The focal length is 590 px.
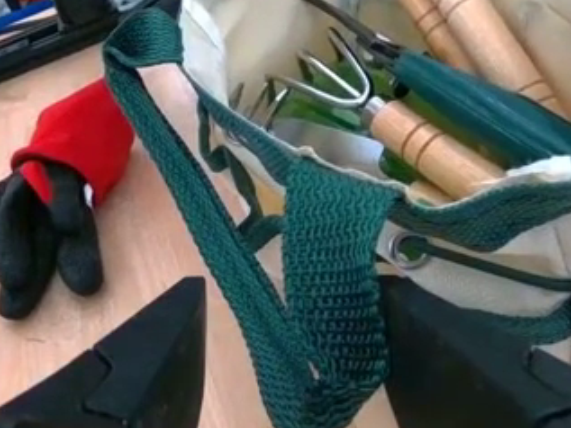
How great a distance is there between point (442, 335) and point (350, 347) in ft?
0.084

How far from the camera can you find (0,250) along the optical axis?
30.7 centimetres

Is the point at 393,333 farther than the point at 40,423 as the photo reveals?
Yes

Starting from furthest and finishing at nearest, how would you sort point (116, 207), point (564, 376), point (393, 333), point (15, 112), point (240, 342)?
1. point (15, 112)
2. point (116, 207)
3. point (240, 342)
4. point (393, 333)
5. point (564, 376)

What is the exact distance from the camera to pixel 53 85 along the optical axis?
541 mm

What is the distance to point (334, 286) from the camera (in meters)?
0.106

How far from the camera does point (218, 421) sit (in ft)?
0.803

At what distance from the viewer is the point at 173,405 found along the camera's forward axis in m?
0.077

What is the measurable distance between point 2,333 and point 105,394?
0.947 ft

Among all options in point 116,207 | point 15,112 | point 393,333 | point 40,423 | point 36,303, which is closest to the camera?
point 40,423

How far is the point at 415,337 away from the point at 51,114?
0.338 m

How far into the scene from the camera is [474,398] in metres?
0.073

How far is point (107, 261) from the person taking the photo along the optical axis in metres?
0.336

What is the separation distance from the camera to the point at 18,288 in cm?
30.9

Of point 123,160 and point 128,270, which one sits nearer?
point 128,270

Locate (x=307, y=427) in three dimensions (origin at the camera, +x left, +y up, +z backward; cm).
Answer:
(-0.4, -3.9, -10.8)

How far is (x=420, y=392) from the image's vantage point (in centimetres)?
8.8

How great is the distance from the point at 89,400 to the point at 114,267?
0.281 meters

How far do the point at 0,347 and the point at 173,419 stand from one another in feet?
0.883

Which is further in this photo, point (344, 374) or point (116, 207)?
point (116, 207)

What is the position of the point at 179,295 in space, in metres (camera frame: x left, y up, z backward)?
(0.017, -0.013, -0.094)

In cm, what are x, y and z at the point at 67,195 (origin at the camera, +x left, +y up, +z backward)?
(12.6, 1.1, -32.8)
